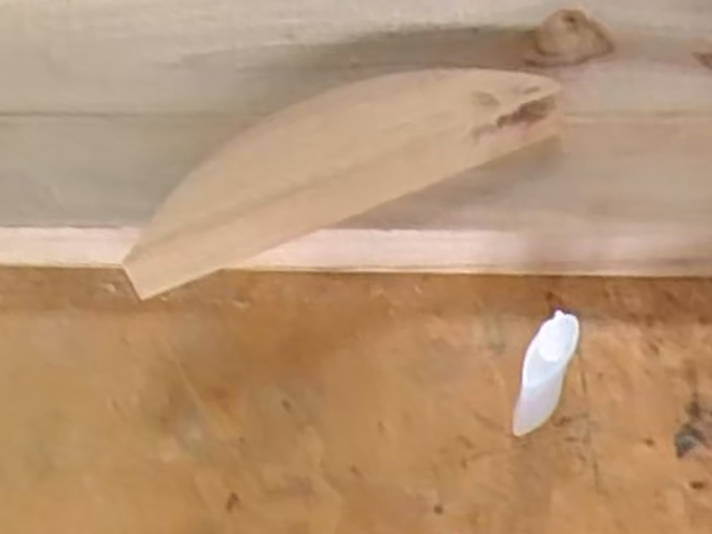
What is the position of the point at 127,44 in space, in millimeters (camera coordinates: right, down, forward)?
(-150, -146, 672)

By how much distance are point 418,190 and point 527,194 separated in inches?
2.53

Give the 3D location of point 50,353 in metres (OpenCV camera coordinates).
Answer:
(-0.184, 0.052, 0.621)

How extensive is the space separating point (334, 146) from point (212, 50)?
142mm

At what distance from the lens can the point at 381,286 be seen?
0.619 meters

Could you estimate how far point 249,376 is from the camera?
595 mm

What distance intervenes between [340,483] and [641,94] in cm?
29.8

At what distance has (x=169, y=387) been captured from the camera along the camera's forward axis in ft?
1.950

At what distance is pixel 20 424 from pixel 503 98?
0.337 meters

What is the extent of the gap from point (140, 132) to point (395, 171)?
0.592 ft

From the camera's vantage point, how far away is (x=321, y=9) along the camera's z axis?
2.149 ft

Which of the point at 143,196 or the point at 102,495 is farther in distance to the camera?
the point at 143,196

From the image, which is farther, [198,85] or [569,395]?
[198,85]

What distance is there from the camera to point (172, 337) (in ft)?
2.008

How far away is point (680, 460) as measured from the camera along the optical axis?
1.767 feet

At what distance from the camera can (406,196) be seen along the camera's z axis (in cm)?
59.6

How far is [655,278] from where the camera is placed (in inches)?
23.60

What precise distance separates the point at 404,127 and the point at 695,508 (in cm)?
25.9

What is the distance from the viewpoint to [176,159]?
63.4 cm

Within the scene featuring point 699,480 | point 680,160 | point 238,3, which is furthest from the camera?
point 238,3

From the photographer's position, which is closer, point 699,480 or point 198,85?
point 699,480

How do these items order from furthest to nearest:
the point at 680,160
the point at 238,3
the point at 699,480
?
1. the point at 238,3
2. the point at 680,160
3. the point at 699,480

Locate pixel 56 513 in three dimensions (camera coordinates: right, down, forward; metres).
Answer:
(-0.164, 0.135, 0.562)
